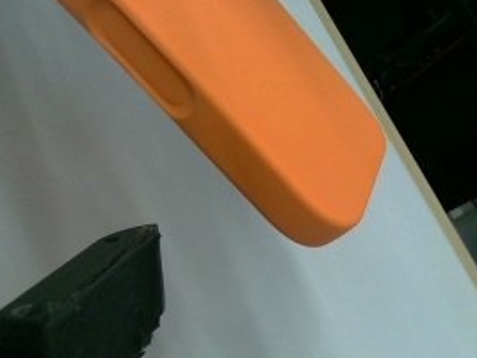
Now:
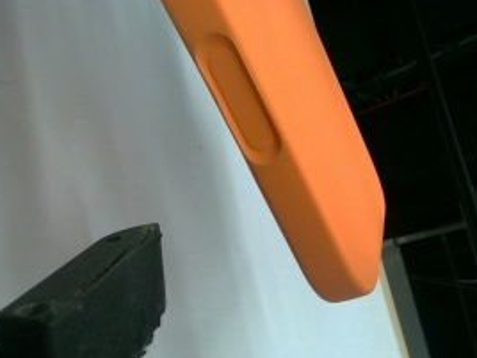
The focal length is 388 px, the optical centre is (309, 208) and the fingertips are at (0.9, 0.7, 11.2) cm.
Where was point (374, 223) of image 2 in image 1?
[364, 158]
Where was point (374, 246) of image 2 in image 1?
[365, 181]
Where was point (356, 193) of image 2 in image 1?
[327, 130]
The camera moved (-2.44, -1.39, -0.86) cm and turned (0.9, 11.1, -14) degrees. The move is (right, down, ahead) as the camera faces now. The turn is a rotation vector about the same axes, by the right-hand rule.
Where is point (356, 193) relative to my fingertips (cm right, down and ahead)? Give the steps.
Same point in image 1: (327, 130)
Lens distortion: small
With the camera's turn undone = (327, 130) rotated by (-0.9, -11.1, 14) degrees = (270, 133)
Parallax in x = 270 - 356 = -86 px
Pixels from centre = 270 - 309 = -39 px
Depth = (focal length * move right - pixels from centre * move ahead) / parallax = (388 * (-2.44) - (-39) * (-0.86)) / (-86) = (-946.72 - 33.54) / (-86) = -980.26 / (-86) = 11.4 cm
Right of the camera = (x - centre x) * depth / focal length = (356 - 309) * 11.4 / 388 = 1.4 cm
Down from the camera = (y - centre y) * depth / focal length = (193 - 208) * 11.4 / 388 = -0.4 cm
From the fingertips = (right, down, depth) - fingertips = (1.4, -0.4, 11.4) - (0.9, 0.7, 11.2) = (0.5, -1.1, 0.2) cm
Between the fingers? yes
